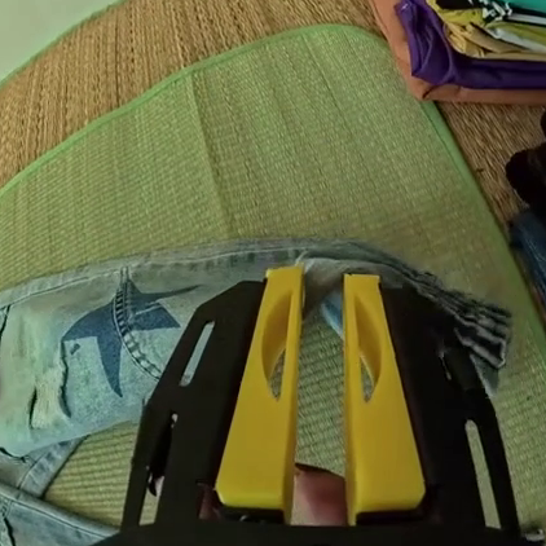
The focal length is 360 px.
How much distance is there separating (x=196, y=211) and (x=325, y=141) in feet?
0.32

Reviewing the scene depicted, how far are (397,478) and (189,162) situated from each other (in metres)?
0.24

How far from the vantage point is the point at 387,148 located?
0.21 m

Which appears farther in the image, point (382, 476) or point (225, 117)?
point (225, 117)

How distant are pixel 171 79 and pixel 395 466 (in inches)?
12.60

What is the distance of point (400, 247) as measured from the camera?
199 millimetres

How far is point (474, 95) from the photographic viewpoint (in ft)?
0.60

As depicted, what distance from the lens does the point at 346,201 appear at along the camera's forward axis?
0.21m

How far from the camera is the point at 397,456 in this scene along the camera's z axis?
0.06 m

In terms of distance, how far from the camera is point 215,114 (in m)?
0.26

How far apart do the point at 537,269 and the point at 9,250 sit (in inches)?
16.63

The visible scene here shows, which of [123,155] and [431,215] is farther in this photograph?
[123,155]

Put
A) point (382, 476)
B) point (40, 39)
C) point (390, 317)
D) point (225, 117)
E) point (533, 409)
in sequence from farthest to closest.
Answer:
point (40, 39)
point (225, 117)
point (533, 409)
point (390, 317)
point (382, 476)

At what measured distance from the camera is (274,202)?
22.9cm

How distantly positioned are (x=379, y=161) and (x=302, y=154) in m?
0.05

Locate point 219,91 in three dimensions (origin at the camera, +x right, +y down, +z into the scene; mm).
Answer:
(-45, -141, 264)

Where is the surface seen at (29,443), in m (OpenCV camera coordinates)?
(-0.192, 0.126, 0.228)

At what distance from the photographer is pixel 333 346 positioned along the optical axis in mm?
202

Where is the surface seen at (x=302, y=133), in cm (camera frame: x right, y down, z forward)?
(1.8, -9.4, 23.4)

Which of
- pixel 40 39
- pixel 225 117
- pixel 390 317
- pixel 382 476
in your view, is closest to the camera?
pixel 382 476

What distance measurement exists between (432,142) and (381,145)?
0.110 ft

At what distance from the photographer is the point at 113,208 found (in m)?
0.27
